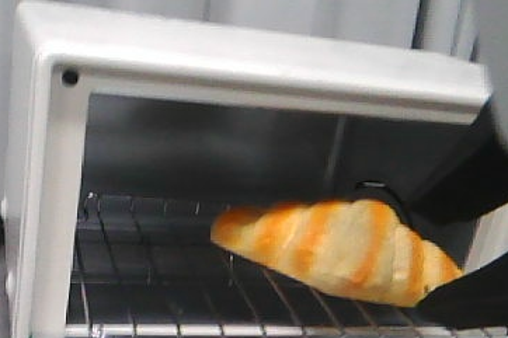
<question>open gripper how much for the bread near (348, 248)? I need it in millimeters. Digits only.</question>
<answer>56</answer>
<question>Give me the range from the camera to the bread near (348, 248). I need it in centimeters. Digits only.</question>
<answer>39.7</answer>
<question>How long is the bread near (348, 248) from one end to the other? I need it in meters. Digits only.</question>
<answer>0.147</answer>
